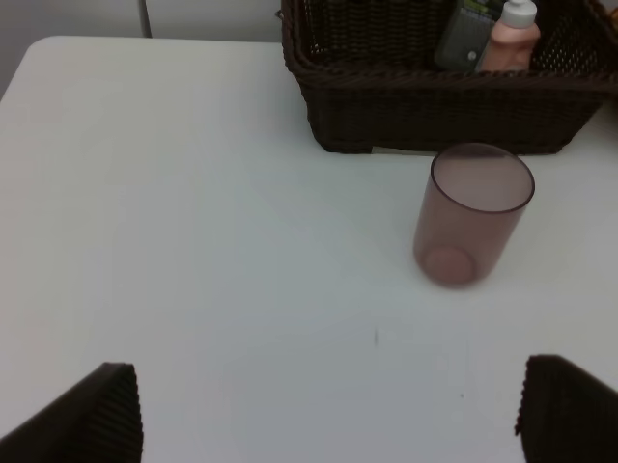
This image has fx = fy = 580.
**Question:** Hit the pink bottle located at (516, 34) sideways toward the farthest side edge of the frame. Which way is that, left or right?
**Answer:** left

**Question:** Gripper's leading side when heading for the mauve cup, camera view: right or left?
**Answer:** right

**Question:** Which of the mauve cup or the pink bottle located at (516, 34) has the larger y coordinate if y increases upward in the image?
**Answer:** the pink bottle

